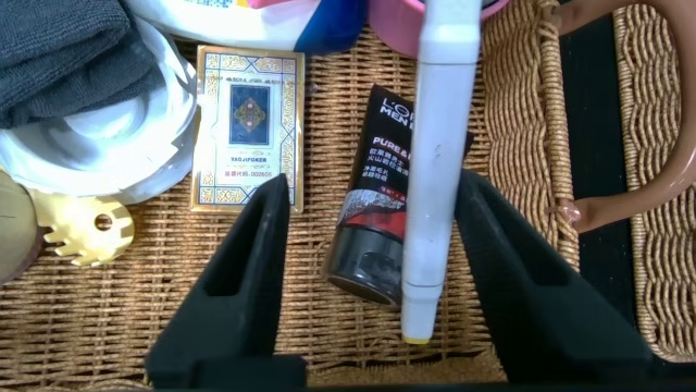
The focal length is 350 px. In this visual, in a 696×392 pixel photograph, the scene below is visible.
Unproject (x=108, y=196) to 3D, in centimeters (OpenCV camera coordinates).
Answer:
(-12.9, 0.1, 19.3)

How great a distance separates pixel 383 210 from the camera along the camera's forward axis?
0.185 m

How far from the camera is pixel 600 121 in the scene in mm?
264

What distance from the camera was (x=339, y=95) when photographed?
23.4cm

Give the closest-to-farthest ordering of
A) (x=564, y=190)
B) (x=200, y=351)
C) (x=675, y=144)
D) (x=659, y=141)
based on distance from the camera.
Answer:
(x=200, y=351) < (x=675, y=144) < (x=564, y=190) < (x=659, y=141)

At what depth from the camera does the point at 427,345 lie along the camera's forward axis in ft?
0.734

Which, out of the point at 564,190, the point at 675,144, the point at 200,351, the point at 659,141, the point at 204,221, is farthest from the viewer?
the point at 659,141

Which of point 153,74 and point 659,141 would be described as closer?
point 153,74

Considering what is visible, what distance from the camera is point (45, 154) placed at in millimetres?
175

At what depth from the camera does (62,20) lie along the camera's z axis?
141 millimetres

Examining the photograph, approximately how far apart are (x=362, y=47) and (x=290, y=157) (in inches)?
3.87

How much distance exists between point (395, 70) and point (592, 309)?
0.203 metres

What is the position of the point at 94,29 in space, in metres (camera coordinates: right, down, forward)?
(-0.103, -0.069, 0.145)

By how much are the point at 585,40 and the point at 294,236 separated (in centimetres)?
26.7

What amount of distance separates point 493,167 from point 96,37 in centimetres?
23.0

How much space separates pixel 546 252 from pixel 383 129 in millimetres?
142

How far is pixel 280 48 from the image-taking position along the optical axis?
0.679 ft

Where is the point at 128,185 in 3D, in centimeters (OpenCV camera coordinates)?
(-10.9, -0.5, 18.0)

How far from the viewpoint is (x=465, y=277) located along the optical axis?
23.0 cm

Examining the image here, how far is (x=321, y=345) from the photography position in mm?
212

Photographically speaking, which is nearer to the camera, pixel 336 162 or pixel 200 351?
pixel 200 351

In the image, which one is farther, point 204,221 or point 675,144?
point 204,221

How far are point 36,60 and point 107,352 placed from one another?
154mm
